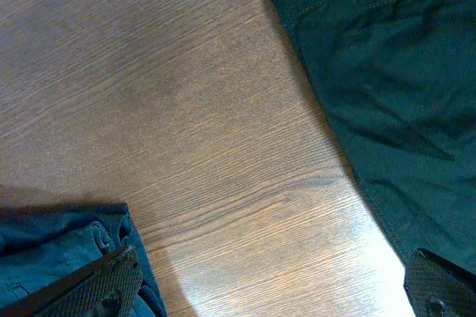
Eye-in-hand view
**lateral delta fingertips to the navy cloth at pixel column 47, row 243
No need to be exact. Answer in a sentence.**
The side-to-side move that centers the gripper on the navy cloth at pixel column 47, row 243 is 0.25 metres left.

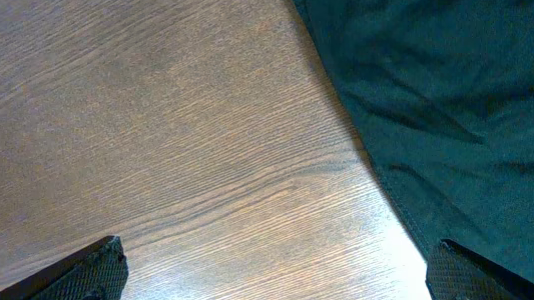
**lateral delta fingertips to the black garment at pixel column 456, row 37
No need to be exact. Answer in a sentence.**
The side-to-side move that centers the gripper on the black garment at pixel column 456, row 37 is 0.14 metres right.

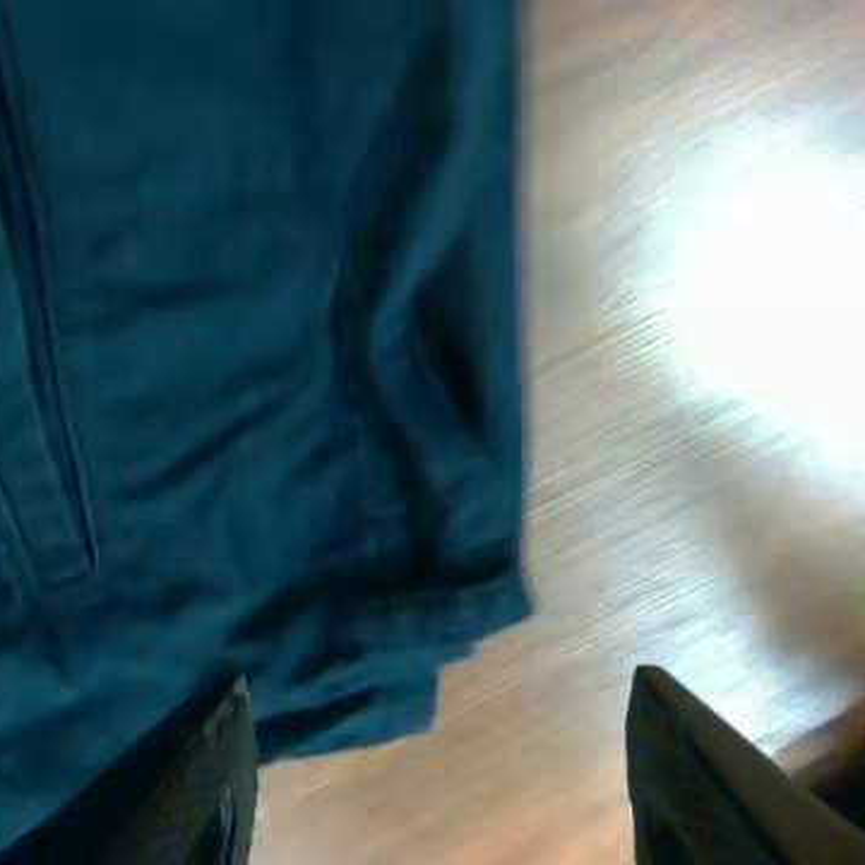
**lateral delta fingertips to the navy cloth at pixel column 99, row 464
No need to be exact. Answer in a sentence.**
The side-to-side move that centers the gripper on the navy cloth at pixel column 99, row 464 is 0.08 metres left.

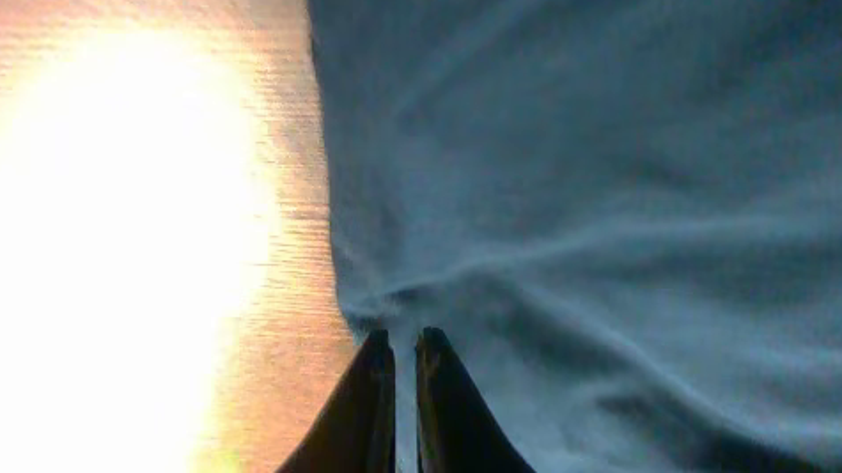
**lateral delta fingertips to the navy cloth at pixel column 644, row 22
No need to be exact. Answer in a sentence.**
The side-to-side move that centers the gripper on the navy cloth at pixel column 644, row 22 is 0.04 metres right.

